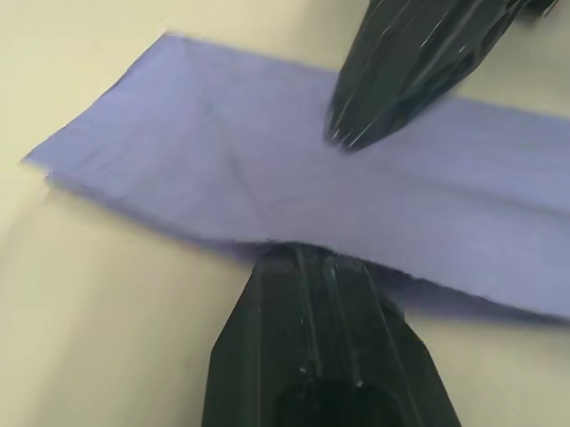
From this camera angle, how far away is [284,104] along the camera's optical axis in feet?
0.371

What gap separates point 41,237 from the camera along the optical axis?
0.094 m

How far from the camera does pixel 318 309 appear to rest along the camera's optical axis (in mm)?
64

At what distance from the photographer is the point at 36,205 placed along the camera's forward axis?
9.7 centimetres

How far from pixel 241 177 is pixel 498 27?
0.067m

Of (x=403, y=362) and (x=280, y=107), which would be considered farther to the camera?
(x=280, y=107)

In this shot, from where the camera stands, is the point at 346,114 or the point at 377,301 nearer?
the point at 377,301

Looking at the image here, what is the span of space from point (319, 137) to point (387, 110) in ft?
0.058

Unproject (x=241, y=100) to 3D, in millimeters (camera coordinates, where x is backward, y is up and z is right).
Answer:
(-114, 31, -12)

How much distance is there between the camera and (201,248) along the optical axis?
0.301 feet

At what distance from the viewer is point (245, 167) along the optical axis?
0.102 meters

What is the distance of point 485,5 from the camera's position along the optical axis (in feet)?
0.294

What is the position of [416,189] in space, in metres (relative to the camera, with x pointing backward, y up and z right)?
(-0.099, 0.006, 0.031)

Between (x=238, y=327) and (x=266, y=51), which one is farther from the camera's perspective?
(x=266, y=51)

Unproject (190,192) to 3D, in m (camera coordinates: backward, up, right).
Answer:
(-0.097, 0.005, -0.022)

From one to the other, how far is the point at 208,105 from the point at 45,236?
0.052 metres

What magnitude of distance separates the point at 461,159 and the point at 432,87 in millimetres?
19

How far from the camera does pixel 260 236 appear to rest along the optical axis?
3.59 inches

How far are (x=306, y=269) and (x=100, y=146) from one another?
0.210ft

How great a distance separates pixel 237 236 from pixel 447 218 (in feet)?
0.156

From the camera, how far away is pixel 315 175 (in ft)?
0.332
